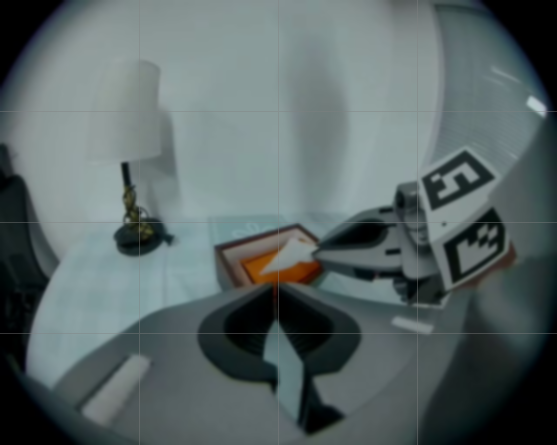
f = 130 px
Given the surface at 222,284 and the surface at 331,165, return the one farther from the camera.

surface at 331,165

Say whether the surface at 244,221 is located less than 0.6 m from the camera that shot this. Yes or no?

yes

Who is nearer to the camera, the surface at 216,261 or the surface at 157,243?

surface at 216,261

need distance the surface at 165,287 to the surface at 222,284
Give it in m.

0.120

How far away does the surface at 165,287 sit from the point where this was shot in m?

0.191

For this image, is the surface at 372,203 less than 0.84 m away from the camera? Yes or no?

yes

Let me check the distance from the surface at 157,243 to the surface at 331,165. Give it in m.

0.670

